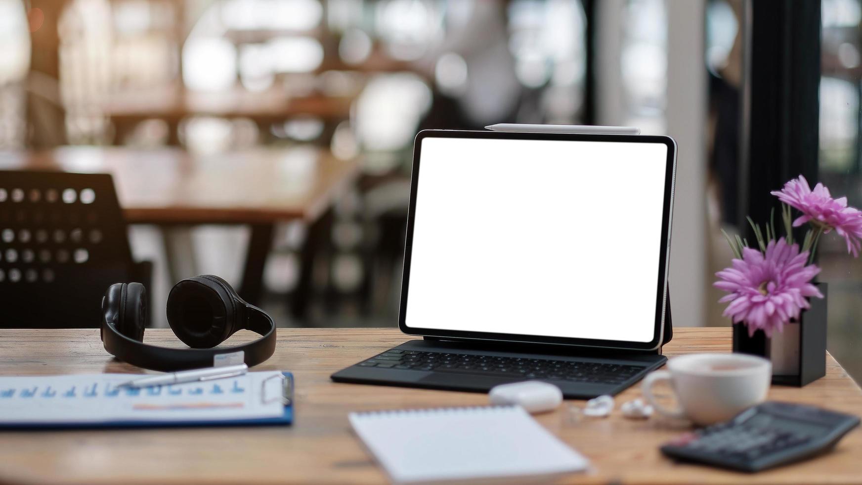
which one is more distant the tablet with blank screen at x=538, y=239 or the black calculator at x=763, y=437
the tablet with blank screen
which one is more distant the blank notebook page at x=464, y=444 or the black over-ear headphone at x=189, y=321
the black over-ear headphone
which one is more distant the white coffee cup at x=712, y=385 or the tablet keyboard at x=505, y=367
the tablet keyboard
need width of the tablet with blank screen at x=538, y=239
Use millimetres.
~272 millimetres
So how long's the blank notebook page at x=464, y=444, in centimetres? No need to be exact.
~19 centimetres
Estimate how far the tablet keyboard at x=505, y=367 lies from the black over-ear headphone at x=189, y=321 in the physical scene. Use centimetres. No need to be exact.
~35 centimetres
